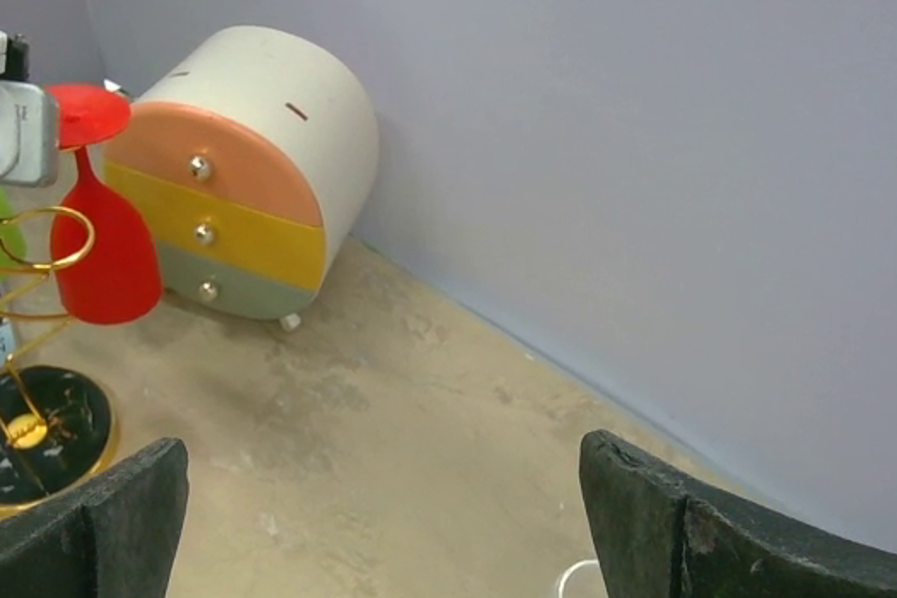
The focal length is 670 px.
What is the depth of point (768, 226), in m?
0.558
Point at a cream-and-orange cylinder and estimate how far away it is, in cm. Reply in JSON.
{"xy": [243, 158], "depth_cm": 56.6}
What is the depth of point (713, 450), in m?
0.726
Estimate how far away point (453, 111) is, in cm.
67.7
